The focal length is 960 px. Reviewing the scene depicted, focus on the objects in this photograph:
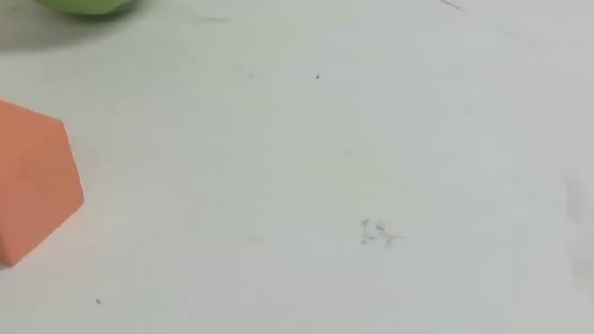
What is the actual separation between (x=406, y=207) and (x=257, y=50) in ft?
0.369

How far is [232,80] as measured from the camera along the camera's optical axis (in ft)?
1.260

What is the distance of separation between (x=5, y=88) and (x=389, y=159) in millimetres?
158

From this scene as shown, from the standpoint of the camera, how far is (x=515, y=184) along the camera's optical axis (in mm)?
326

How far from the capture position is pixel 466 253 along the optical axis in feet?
0.992

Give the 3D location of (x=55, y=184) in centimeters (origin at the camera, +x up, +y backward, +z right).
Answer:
(-0.6, -31.7, -7.9)

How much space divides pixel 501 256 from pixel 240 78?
0.137 m

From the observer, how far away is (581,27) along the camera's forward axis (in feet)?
1.298

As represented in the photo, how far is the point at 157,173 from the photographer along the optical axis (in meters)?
0.343

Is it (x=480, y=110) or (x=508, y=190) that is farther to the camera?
(x=480, y=110)

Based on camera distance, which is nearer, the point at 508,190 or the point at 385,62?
the point at 508,190

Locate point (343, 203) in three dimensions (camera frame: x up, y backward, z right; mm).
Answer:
(-12, -324, 16)

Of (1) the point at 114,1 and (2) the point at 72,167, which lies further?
(1) the point at 114,1

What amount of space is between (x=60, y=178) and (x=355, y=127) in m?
0.107

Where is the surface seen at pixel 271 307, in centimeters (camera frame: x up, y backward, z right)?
(-4.3, -29.1, -0.8)

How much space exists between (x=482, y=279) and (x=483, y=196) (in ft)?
0.124

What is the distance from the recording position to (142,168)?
34.6 centimetres

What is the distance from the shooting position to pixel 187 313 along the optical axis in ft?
0.955

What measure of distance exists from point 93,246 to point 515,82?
0.170m

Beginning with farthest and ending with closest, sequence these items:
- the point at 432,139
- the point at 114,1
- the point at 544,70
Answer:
the point at 114,1, the point at 544,70, the point at 432,139

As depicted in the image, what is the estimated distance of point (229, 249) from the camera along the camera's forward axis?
31.1 centimetres

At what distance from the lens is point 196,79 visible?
1.266 ft

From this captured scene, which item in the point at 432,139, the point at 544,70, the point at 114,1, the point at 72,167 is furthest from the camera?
the point at 114,1
